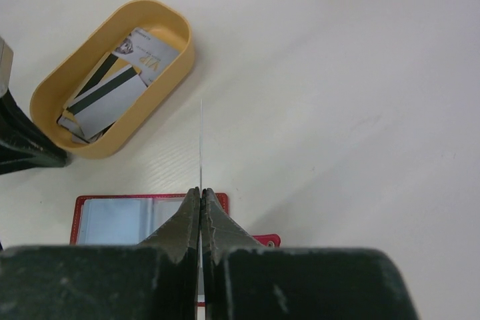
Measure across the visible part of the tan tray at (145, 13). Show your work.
Real span ≈ 10.6 cm
Edge pixels: (83, 44), (150, 112)
Span in the image = √((150 - 83)² + (112 - 44)²) = 95 px
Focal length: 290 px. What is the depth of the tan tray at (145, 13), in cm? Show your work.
Depth = focal length × real span / span in the image = 290 × 10.6 / 95 = 32.4 cm
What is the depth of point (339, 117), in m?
0.304
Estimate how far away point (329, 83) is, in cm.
31.7
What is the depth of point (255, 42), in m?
0.342
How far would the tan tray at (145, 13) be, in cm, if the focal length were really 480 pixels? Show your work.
Depth = focal length × real span / span in the image = 480 × 10.6 / 95 = 53.6 cm
